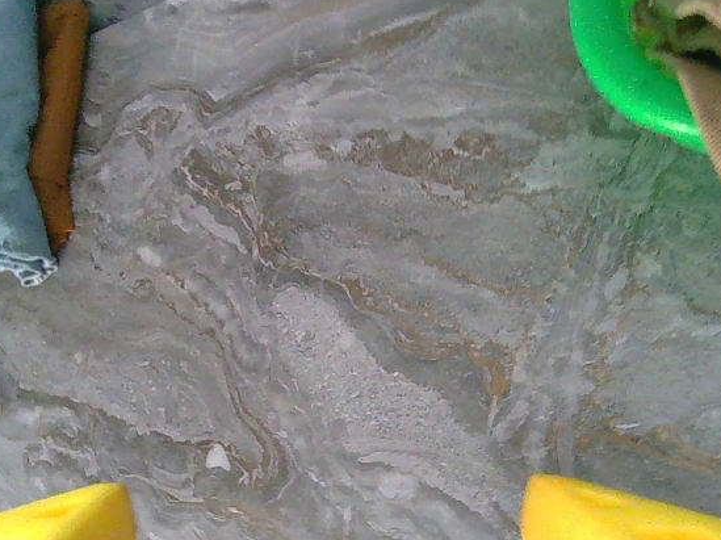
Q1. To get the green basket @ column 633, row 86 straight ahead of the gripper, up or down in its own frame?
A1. up

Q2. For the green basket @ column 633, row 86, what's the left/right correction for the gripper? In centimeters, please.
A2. right: 11.3 cm

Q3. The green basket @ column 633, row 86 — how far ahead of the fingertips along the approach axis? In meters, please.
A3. 0.132 m

